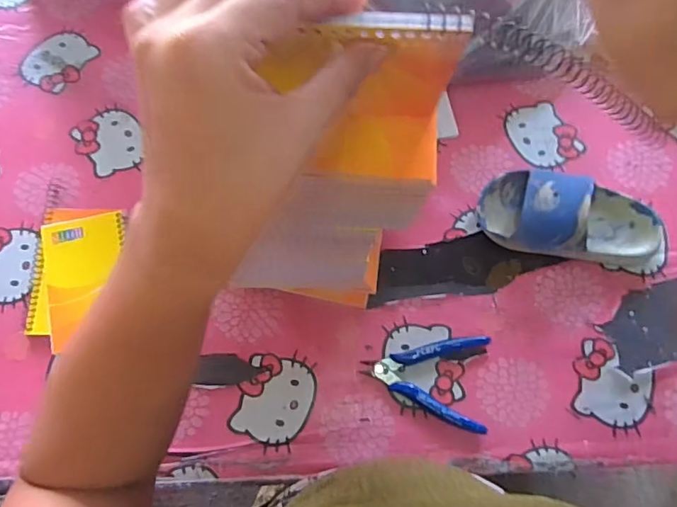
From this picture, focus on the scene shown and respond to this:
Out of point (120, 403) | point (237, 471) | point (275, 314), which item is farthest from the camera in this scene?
point (275, 314)

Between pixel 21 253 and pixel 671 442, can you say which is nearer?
pixel 671 442

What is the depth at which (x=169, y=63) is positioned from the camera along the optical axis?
0.566 ft

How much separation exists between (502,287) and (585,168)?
0.165 meters

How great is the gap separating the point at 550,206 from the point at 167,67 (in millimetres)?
424

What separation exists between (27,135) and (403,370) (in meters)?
0.479

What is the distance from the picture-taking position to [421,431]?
48.9 centimetres

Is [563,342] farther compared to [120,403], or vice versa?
[563,342]

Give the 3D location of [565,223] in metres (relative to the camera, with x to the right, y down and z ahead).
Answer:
(0.216, -0.029, 0.506)

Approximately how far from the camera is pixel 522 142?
23.18 inches

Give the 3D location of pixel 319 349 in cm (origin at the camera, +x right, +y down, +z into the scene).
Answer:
(-1.8, 9.3, 51.3)

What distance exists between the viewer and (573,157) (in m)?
0.579

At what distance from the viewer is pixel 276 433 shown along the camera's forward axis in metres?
0.488

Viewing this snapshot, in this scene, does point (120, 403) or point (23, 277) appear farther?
point (23, 277)

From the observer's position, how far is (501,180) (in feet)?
1.808

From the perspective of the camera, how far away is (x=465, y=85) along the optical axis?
59.9 cm

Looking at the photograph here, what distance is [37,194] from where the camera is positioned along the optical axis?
56.7 cm

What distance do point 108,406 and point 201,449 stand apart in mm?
257

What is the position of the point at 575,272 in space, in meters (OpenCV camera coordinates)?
(0.240, 0.020, 0.539)

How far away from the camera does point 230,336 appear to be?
516 millimetres

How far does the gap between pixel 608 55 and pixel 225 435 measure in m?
0.434

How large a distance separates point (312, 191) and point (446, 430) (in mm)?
299

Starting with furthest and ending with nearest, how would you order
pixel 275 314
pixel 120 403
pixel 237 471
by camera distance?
1. pixel 275 314
2. pixel 237 471
3. pixel 120 403
